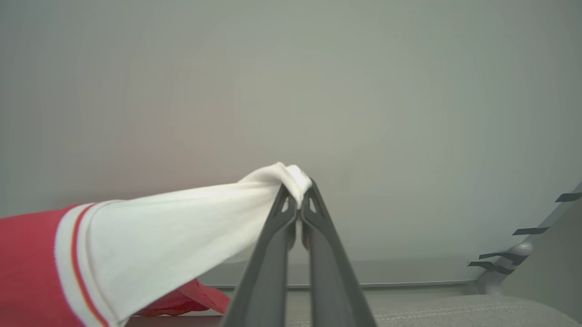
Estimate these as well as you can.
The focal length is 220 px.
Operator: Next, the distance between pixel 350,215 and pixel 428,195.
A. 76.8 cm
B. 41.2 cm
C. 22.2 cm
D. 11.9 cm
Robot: D
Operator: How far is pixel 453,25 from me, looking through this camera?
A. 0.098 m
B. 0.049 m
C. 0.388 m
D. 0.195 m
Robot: D
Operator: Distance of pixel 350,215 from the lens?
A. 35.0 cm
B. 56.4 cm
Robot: A
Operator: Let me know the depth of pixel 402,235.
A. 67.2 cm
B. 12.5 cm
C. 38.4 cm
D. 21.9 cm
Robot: C
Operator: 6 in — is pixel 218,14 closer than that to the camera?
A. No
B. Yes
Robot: A
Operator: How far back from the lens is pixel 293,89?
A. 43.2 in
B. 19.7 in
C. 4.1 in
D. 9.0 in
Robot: D
